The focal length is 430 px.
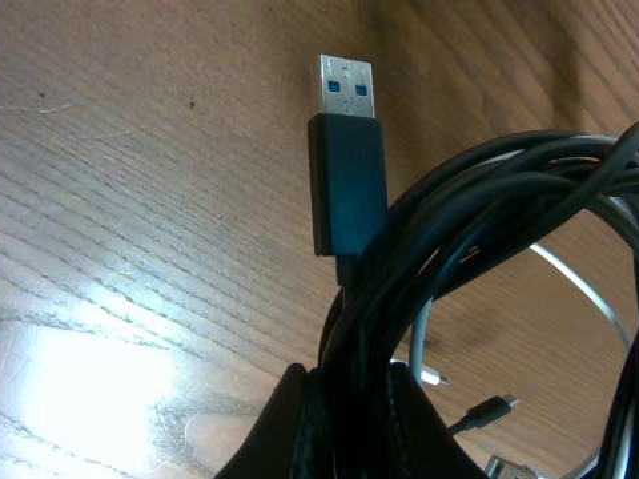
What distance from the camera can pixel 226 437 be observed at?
0.242 metres

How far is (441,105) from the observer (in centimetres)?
21.4

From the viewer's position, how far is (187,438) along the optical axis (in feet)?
0.778

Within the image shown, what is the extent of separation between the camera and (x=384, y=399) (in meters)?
0.079

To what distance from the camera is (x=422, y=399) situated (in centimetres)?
7.7

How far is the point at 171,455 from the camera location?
0.238 meters

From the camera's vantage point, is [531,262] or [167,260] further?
[531,262]

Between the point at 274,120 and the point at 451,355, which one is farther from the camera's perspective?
the point at 451,355

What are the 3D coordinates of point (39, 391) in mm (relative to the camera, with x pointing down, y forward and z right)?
(72, 213, -133)

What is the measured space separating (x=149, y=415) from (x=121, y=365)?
3.3cm

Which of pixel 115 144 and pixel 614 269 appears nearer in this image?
pixel 115 144

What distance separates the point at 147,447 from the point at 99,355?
59mm

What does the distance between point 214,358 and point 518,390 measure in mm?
199

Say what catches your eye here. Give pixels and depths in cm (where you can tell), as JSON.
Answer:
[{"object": "white cable", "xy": [591, 289]}, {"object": "black USB plug", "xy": [346, 168], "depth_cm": 9.5}]

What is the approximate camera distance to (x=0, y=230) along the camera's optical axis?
0.624 feet

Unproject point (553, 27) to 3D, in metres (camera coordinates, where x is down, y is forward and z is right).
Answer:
(-0.110, 0.215, 0.121)

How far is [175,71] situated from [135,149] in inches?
1.48

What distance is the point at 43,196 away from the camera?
19.0 cm
